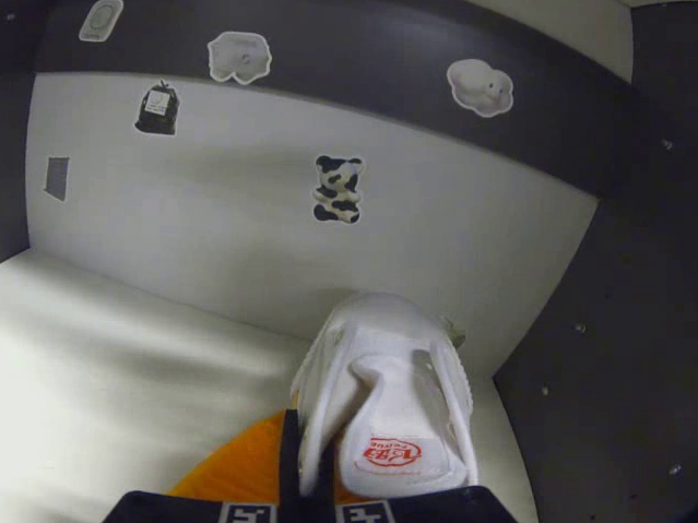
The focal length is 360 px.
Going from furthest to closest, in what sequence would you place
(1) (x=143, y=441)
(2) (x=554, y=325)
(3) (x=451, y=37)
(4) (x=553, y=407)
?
(2) (x=554, y=325) → (4) (x=553, y=407) → (3) (x=451, y=37) → (1) (x=143, y=441)

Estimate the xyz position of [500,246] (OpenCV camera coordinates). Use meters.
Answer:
(0.115, -0.012, 0.246)

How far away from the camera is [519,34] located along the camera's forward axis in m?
0.173

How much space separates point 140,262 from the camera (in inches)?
10.29

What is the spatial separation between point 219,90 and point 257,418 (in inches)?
9.99

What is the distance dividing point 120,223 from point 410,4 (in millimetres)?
296

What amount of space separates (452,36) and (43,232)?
0.410 meters

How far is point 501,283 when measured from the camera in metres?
0.259

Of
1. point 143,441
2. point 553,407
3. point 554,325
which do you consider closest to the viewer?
point 143,441

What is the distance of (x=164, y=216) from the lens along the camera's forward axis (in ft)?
0.795

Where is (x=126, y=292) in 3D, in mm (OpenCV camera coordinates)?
(-201, 34, 269)

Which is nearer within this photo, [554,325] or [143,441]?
[143,441]

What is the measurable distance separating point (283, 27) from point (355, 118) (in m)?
0.089

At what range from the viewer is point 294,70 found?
19.4 cm

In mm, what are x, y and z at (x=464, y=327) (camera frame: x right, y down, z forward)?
(99, 62, 279)

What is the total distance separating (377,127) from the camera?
212 millimetres

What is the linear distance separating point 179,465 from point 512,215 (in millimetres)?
284

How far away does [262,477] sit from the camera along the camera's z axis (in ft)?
0.276

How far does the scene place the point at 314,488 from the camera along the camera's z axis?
81 mm

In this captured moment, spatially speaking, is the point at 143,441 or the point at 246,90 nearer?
the point at 143,441

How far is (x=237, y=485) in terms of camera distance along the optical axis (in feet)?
0.257

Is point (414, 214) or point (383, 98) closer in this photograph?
point (383, 98)

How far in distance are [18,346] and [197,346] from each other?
0.148m
